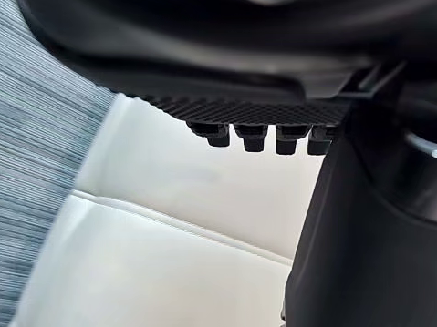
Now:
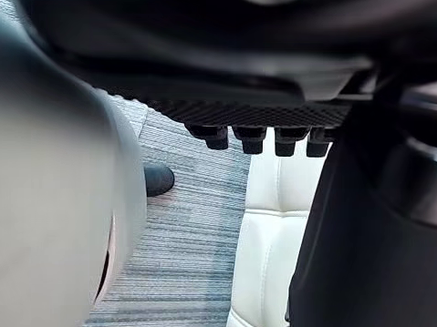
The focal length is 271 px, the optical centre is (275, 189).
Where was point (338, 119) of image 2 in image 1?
on the gripper
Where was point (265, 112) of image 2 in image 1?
on the gripper
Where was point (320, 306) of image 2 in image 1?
on the gripper
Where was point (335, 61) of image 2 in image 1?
on the gripper
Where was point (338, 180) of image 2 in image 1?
on the gripper
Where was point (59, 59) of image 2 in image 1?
on the gripper
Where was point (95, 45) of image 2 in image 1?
on the gripper
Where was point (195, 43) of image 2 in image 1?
on the gripper
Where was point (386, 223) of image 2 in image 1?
on the gripper
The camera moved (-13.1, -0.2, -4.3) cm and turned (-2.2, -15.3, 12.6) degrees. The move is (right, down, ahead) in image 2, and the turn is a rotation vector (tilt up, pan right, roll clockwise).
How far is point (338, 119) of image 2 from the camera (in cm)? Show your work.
In image 1: it moves with the camera, so can't triangulate
Depth by eye: about 6.7 cm
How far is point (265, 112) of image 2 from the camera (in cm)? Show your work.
In image 1: it moves with the camera, so can't triangulate
Depth by eye: about 6.4 cm
